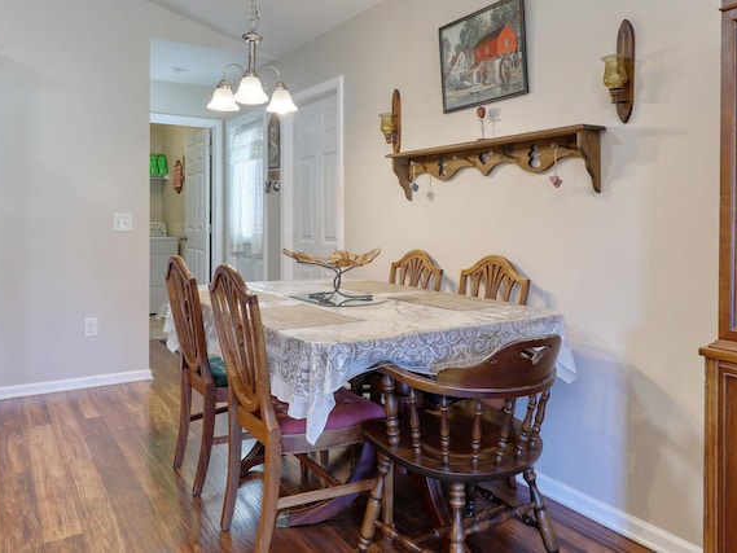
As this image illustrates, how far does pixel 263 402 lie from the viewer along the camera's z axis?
5.98ft

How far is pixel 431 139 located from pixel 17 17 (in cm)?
264

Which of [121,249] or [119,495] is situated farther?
[121,249]

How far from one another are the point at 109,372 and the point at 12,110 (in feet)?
5.78

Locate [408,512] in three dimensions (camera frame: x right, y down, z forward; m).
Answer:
(0.15, 0.91, 2.27)

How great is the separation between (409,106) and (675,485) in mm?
2230

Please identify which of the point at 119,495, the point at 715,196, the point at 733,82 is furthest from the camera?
the point at 119,495

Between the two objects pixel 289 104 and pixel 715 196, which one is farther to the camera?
pixel 289 104

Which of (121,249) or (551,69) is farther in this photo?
(121,249)

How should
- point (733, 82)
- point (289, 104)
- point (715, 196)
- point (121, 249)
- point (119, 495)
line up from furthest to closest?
1. point (121, 249)
2. point (289, 104)
3. point (119, 495)
4. point (715, 196)
5. point (733, 82)

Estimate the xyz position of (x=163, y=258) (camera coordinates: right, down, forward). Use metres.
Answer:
(-2.46, -0.22, 7.02)

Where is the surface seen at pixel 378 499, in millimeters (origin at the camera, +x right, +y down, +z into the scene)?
(32, 704, 1864)

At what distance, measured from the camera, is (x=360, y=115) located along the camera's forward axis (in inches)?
147

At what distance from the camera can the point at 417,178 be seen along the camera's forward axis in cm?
323

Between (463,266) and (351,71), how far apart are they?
165cm

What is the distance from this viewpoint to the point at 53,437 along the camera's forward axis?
298cm

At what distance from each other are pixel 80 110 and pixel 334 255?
2427 millimetres

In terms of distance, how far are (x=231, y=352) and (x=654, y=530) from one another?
1.61m

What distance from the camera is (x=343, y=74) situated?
3886mm

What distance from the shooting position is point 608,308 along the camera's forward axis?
224 centimetres

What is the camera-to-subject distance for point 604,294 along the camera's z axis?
2254mm

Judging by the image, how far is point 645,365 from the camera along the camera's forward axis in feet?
6.94

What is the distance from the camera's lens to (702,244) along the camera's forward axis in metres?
1.93
